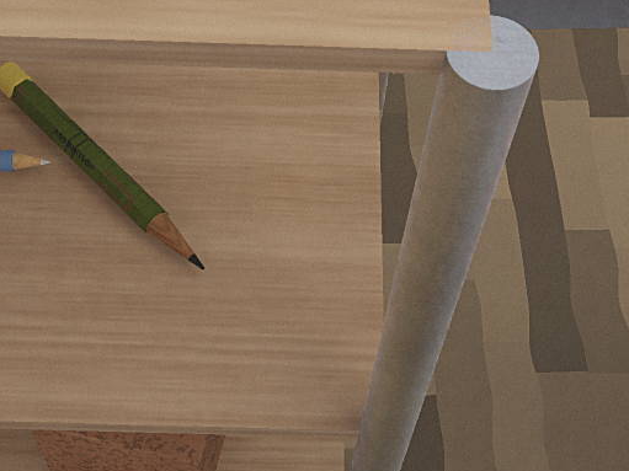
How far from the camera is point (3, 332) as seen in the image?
0.405 metres

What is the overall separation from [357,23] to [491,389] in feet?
1.399

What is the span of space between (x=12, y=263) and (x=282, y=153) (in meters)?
0.104

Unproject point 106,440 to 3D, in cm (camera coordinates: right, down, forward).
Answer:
(-8.9, 8.8, 52.0)

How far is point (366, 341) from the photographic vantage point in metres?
0.409

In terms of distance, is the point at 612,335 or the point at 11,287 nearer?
the point at 11,287

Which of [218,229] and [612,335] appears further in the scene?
[612,335]

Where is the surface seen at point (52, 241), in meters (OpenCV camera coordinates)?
(-0.091, 0.002, 0.422)

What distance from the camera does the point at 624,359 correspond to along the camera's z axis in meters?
0.636

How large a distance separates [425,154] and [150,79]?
9.04 inches

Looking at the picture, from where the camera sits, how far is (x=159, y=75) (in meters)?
0.458

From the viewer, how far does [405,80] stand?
0.717 m

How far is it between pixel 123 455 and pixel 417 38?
351 mm

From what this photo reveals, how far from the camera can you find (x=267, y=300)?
415mm

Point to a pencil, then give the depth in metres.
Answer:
[91, 159], 0.427 metres

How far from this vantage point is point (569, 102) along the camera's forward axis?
0.714 m

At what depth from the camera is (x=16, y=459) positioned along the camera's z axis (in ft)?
1.927
